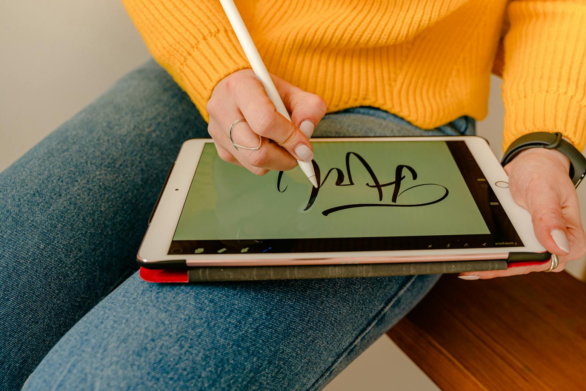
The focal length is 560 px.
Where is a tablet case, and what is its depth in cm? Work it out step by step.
Position in the image: (332, 270)
Opposite edges: (142, 276), (548, 259)
Size in pixels = sqrt((548 - 142)^2 + (276 - 259)^2) = 406 px
True size: about 24.4 cm
Depth = focal length * true size / size in pixels = 560 * 24.4 / 406 = 33.7 cm
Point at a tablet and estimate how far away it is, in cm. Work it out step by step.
Position in the image: (342, 207)
Opposite edges: (152, 216), (520, 207)
Size in pixels = sqrt((520 - 152)^2 + (216 - 207)^2) = 368 px
True size: about 24.9 cm
Depth = focal length * true size / size in pixels = 560 * 24.9 / 368 = 37.9 cm
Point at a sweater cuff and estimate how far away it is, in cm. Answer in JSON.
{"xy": [548, 117], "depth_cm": 45.1}
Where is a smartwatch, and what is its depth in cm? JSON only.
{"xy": [550, 145], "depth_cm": 42.6}
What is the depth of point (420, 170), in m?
0.420
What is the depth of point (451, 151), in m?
0.444
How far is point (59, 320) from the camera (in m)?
0.395
